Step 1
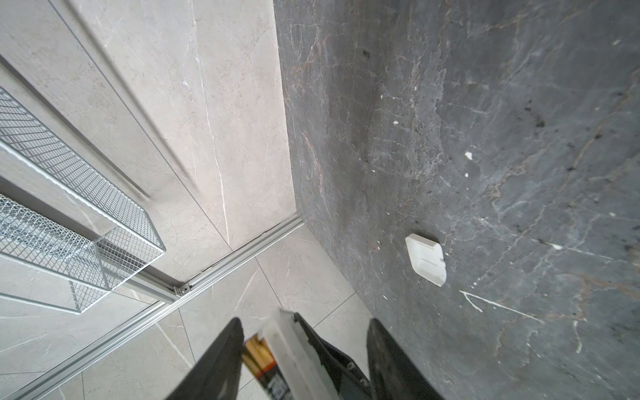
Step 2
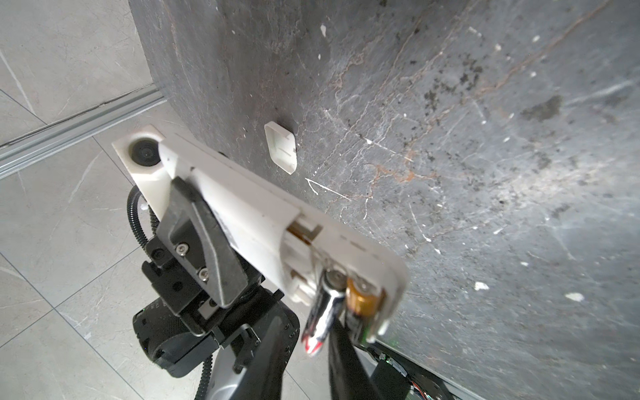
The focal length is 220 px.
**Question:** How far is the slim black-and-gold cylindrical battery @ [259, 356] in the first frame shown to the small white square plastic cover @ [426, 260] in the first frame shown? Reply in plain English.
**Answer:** The straight-line distance between the slim black-and-gold cylindrical battery @ [259, 356] in the first frame shown and the small white square plastic cover @ [426, 260] in the first frame shown is 9.4 inches.

